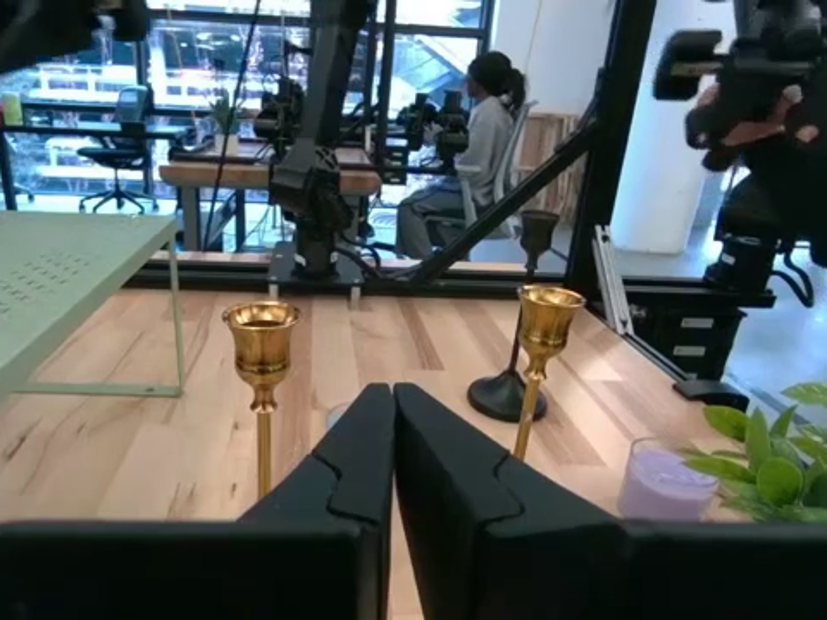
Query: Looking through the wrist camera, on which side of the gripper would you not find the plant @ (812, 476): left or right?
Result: left
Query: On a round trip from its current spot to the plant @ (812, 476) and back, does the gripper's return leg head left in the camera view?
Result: yes
